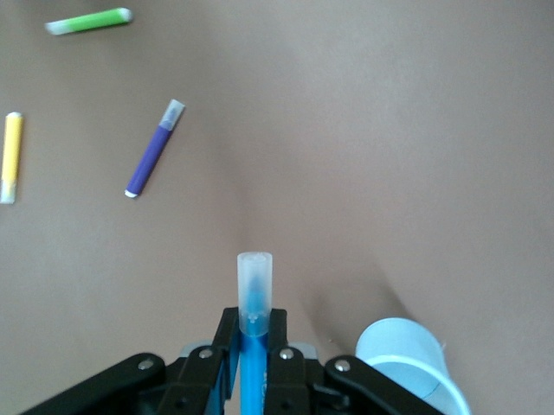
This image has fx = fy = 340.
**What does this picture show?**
A black robotic gripper holds a light blue marker above a plain surface, with other markers and a light blue cup nearby.

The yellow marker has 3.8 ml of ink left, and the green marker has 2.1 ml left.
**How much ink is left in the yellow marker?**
3.8 ml

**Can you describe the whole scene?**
A black gripper at the bottom of the view holds a light blue marker with a translucent cap. Green, yellow and purple-blue markers lie scattered on a plain greyish-brown surface at the upper left. A light blue cup is at the lower right, and much of the surface is empty.

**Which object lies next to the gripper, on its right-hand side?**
A light blue cup

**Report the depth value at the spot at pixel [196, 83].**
Roughly 0.395 m.

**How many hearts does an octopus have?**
An octopus has three hearts.

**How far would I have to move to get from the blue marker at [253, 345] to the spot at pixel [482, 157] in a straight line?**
About 0.270 m.

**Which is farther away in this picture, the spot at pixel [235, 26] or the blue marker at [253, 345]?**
The more distant is the spot at pixel [235, 26].

